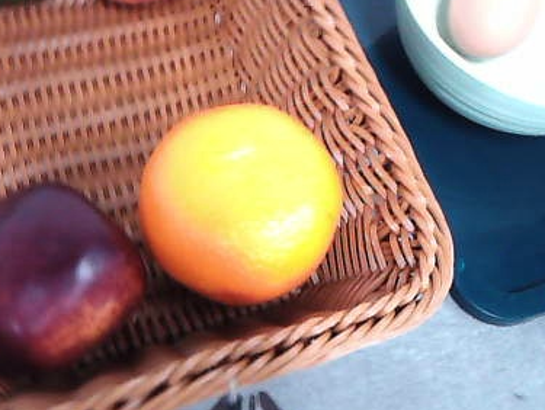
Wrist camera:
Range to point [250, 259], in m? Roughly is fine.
0.23 m.
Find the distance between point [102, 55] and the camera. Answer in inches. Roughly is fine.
13 in.
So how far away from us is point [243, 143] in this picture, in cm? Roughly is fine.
24 cm.
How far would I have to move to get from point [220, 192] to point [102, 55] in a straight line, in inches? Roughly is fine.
5 in.
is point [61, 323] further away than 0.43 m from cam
No.
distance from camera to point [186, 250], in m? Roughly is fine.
0.23 m.
